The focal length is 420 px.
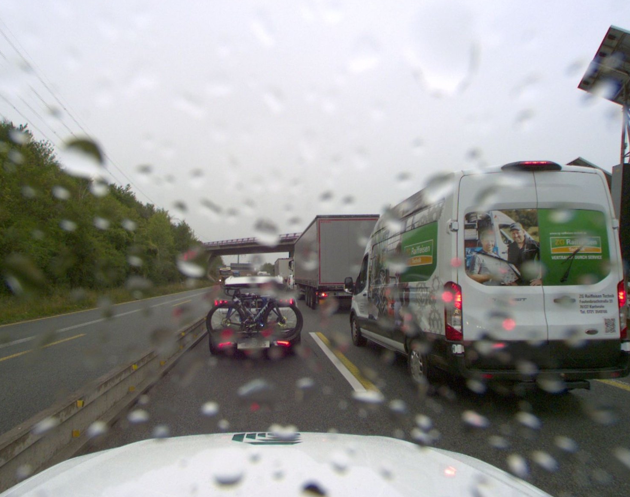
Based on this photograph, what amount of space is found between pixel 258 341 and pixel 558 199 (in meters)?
4.51

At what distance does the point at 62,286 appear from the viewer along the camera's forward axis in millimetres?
23654

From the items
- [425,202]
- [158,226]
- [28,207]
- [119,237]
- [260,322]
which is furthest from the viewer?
[158,226]

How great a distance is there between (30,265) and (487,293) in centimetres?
2277

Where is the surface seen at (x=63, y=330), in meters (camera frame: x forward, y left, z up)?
(11.46, 7.52, -2.42)

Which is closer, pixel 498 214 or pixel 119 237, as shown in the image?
pixel 498 214

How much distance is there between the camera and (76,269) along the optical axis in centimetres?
2729

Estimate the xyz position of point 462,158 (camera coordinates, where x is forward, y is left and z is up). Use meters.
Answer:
(4.80, -1.54, 0.94)

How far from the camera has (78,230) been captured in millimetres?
26651

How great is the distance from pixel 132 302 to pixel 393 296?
23481mm

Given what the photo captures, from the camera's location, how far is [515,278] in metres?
4.74

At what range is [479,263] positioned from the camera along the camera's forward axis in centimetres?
472

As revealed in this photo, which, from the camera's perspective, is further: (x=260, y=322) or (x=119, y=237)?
(x=119, y=237)

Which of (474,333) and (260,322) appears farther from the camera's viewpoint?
(260,322)

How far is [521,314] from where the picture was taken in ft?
15.4

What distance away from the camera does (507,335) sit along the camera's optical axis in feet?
15.2

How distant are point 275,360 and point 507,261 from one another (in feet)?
12.4

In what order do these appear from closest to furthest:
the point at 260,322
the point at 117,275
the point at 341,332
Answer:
the point at 260,322, the point at 341,332, the point at 117,275

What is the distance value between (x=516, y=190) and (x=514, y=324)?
4.69ft

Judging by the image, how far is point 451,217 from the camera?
190 inches

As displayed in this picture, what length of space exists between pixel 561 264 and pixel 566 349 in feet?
2.89

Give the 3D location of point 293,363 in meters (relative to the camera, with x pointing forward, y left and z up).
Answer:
(6.82, 0.39, -1.90)

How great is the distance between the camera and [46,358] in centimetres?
731
